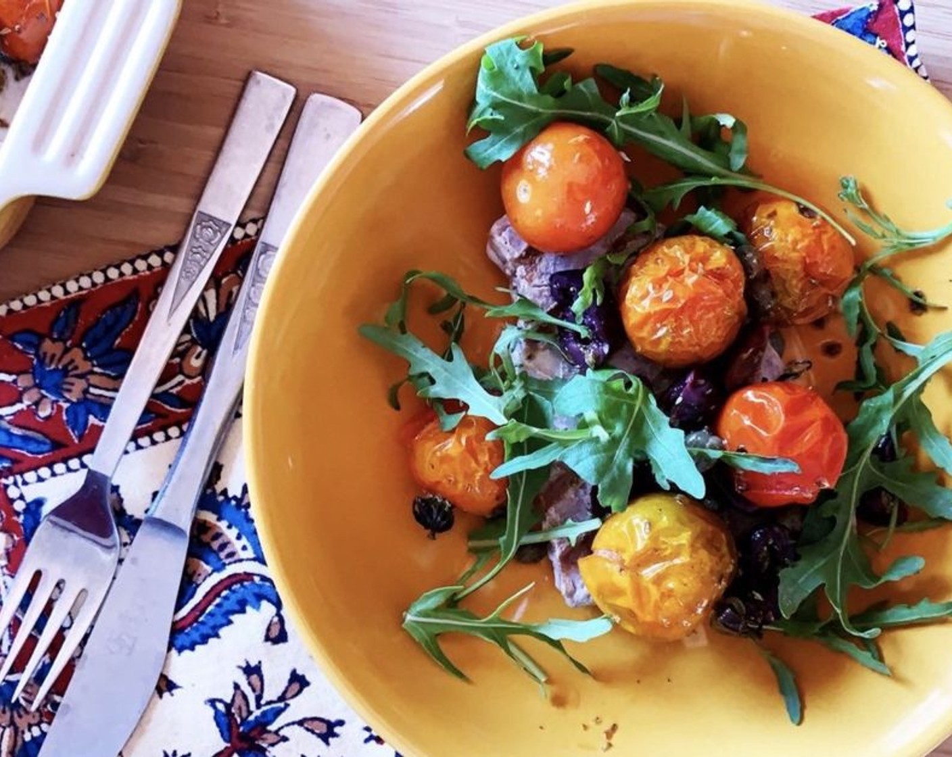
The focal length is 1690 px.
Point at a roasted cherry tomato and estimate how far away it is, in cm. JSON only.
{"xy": [659, 566], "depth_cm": 42.5}
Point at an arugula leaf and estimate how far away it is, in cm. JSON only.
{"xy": [577, 102], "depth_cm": 43.4}
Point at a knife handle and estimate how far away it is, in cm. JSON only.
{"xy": [238, 326], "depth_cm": 47.6}
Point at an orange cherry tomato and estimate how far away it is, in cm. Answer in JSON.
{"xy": [683, 300], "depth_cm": 42.5}
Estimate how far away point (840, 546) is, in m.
0.441
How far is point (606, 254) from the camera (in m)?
0.446
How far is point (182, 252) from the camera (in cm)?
47.7
